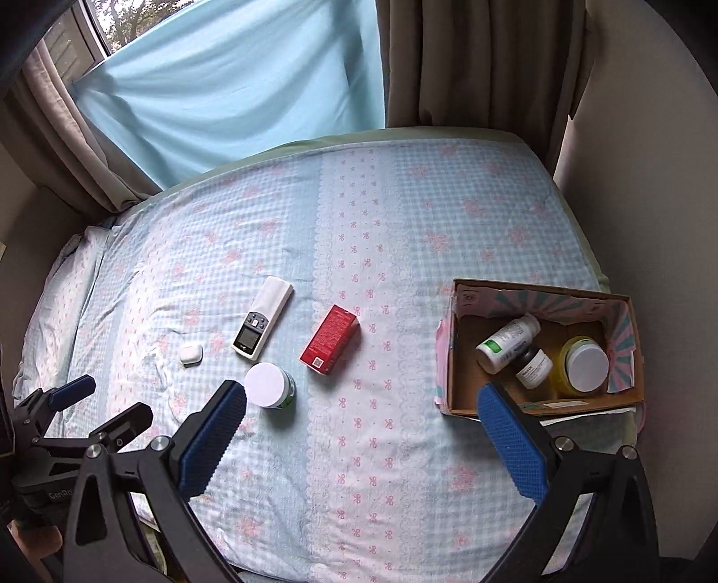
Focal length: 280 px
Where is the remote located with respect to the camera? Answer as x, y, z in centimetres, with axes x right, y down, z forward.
(-15.1, -2.8, 48.6)

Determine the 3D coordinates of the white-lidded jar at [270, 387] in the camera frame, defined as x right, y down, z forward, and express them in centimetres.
(-13.1, 11.9, 38.4)

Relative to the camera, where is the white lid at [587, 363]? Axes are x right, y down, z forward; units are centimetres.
(32.1, 7.8, 28.3)

